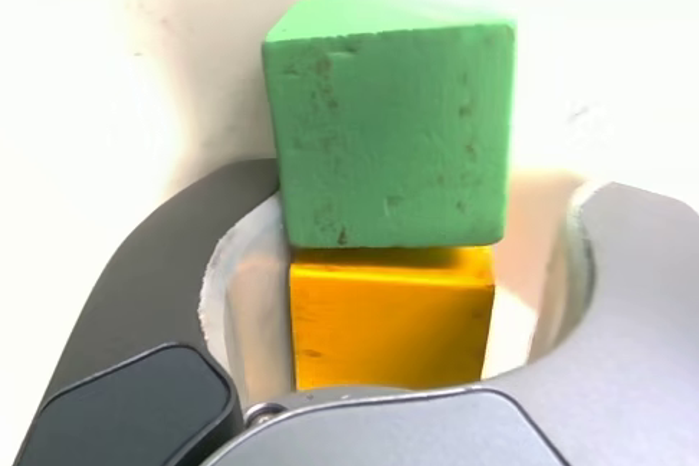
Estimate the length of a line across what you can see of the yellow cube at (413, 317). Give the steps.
Physical span ≈ 3.7 cm
Opposite edges: (291, 319), (491, 317)
Span in pixels = √((491 − 291)² + (319 − 317)²) = 200 px
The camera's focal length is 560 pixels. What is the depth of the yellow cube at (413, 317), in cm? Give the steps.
Depth = focal length × physical span / span in pixels = 560 × 3.7 / 200 = 10.4 cm
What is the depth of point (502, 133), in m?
0.084
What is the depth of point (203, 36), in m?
0.133
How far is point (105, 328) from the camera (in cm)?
7.9
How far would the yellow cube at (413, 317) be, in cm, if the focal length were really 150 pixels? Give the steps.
Depth = focal length × physical span / span in pixels = 150 × 3.7 / 200 = 2.8 cm
